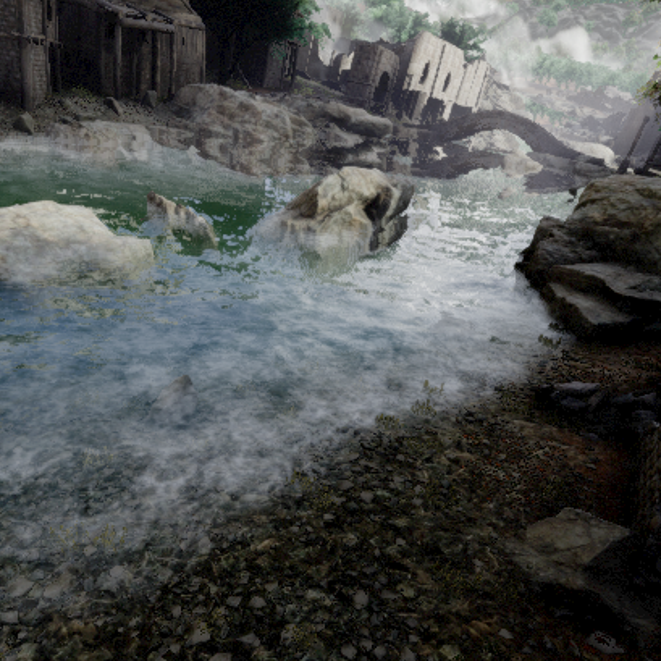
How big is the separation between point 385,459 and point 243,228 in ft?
50.7

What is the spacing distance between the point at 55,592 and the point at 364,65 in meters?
62.4

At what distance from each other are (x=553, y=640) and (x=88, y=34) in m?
41.0

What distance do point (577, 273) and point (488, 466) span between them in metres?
10.1

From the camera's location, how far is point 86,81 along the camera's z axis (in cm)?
3484

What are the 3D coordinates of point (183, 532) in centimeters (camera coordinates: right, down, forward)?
(-184, 251, 614)

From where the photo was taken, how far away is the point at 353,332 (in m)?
14.3

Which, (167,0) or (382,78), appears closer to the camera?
(167,0)

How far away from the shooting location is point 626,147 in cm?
8498

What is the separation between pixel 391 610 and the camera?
5.29 m

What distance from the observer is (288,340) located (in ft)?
43.0

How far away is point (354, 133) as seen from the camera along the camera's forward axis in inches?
1831

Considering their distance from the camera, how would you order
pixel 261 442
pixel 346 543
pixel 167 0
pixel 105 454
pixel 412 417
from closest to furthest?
pixel 346 543 < pixel 105 454 < pixel 261 442 < pixel 412 417 < pixel 167 0

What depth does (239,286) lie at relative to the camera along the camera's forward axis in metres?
16.5

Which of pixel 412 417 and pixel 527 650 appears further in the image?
pixel 412 417

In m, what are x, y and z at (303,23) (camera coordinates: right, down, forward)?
(-2.58, -25.78, 44.52)

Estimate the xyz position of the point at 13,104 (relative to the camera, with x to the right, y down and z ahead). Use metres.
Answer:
(-17.24, -12.31, 26.51)

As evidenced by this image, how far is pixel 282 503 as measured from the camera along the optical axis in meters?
6.84

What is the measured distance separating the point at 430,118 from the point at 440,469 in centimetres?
7130

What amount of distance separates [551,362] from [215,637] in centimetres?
1005

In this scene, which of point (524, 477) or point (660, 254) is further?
point (660, 254)

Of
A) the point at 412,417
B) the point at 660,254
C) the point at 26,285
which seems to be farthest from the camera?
the point at 660,254

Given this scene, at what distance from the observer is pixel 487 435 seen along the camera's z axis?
895 cm
